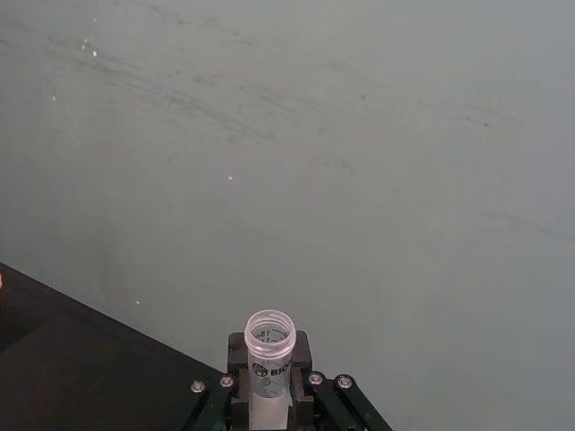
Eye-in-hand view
The actual length of the test tube is close to 3.1 cm.
The width across the test tube works out to 1.5 cm.
From the lens, the test tube is about 15.0 cm away.
